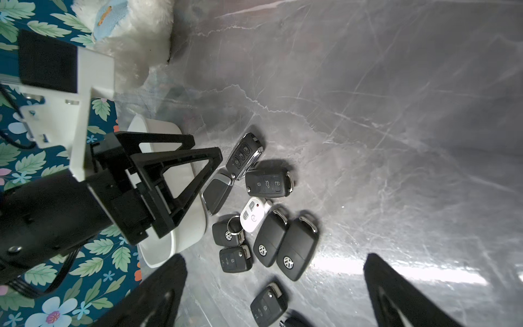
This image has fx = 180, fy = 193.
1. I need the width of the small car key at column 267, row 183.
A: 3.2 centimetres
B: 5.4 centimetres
A
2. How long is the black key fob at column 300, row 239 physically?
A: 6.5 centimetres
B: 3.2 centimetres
A
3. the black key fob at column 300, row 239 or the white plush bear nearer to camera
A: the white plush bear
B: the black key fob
B
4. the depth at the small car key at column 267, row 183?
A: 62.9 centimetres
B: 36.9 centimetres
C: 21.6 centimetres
C
